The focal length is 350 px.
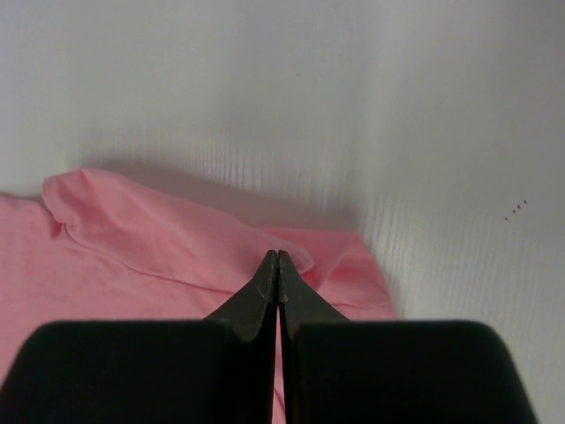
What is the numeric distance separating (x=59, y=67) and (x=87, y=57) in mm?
21

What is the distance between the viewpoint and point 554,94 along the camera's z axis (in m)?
0.173

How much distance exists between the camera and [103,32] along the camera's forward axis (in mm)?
208

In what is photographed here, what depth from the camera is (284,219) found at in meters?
0.206

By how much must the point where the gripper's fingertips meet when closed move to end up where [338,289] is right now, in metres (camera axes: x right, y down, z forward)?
(0.035, 0.023, 0.049)

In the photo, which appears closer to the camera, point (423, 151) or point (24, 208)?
point (423, 151)

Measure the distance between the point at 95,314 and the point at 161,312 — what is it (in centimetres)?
5.3

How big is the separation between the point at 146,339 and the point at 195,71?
19.7 cm

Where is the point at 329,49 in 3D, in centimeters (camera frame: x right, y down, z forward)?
(2.7, -8.9, 18.7)

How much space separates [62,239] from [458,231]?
0.833 feet

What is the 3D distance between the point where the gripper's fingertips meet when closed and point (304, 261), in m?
0.043

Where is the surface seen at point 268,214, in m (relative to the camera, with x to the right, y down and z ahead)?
(-0.007, 0.001, 0.207)

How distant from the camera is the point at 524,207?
0.183m

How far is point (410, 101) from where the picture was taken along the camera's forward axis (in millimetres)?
184

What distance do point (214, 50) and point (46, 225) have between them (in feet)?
0.545

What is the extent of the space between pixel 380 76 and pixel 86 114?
0.594 ft

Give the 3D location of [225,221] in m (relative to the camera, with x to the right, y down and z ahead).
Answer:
(-0.033, 0.005, 0.204)

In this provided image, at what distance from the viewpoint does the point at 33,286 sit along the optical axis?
0.248 metres

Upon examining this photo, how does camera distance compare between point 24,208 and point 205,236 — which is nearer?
point 205,236

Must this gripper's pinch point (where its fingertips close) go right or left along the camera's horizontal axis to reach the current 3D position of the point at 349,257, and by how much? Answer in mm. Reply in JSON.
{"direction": "right", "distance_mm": 41}

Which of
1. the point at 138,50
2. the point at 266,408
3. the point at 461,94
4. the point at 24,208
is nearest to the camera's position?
the point at 266,408

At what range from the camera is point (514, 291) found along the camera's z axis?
19.0cm

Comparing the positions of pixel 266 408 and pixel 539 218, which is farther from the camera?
pixel 539 218

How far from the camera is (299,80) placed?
0.630ft

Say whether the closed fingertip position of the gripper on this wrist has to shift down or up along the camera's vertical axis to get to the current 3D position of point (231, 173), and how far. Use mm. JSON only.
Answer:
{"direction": "up", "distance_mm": 44}

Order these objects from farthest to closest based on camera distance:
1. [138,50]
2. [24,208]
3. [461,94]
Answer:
[24,208] > [138,50] > [461,94]

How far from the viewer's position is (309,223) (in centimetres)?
20.4
